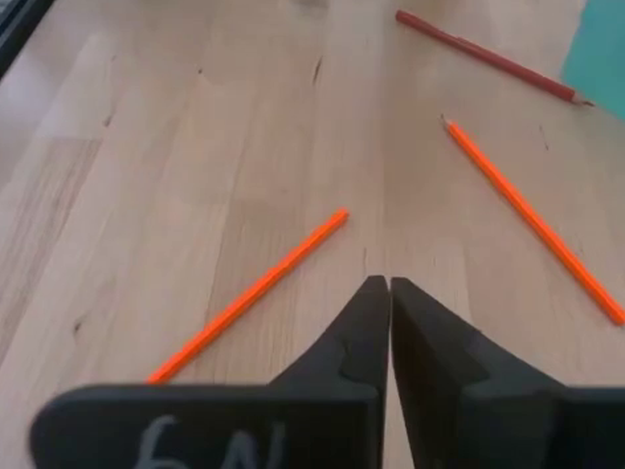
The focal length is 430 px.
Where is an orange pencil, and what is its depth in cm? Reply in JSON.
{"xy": [609, 305], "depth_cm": 23.3}
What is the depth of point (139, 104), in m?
0.309
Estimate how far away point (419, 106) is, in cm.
31.6
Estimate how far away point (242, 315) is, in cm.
22.8
